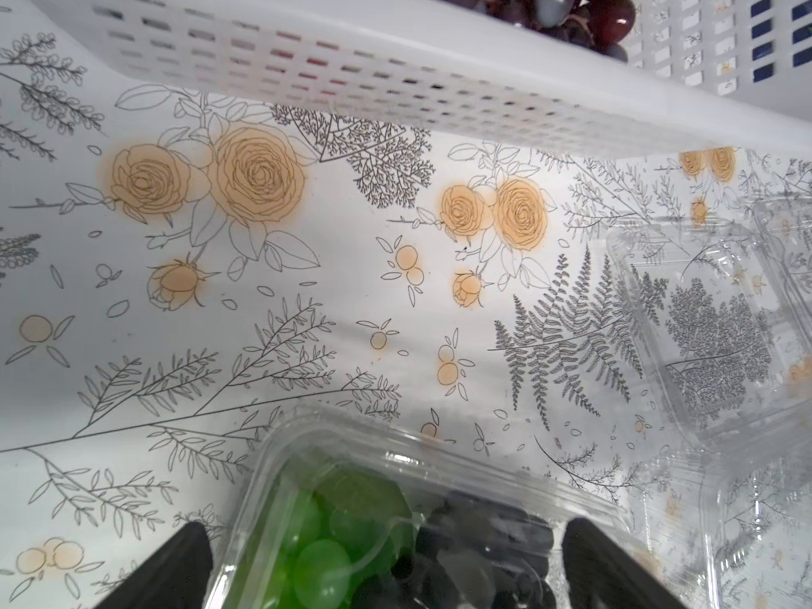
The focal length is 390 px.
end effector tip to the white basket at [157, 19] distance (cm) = 13.2
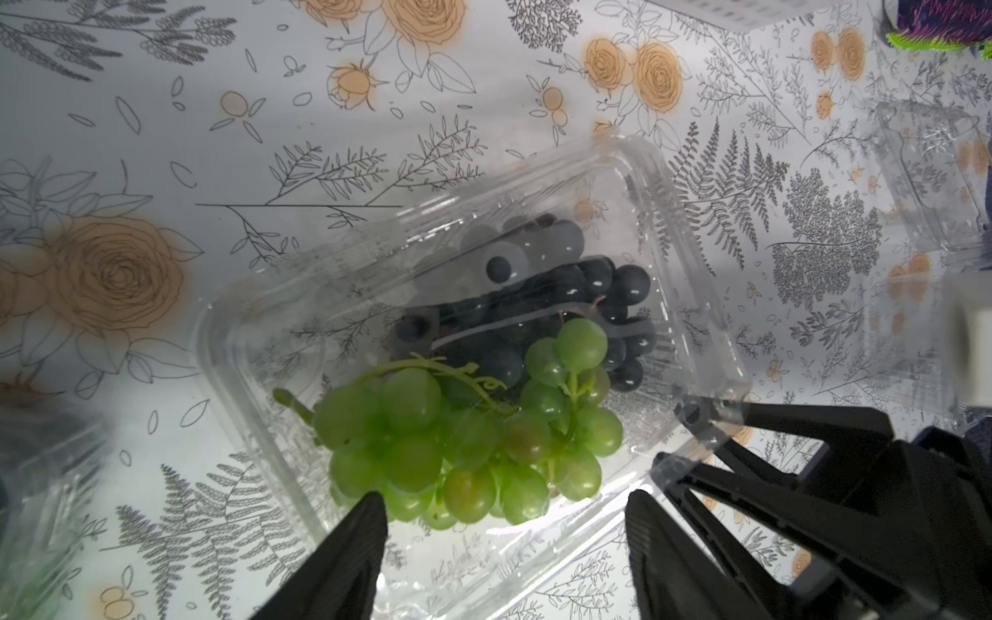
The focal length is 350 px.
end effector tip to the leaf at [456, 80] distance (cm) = 17.9
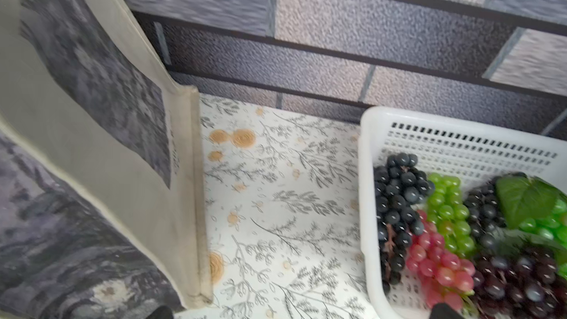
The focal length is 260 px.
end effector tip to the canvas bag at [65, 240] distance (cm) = 21.8
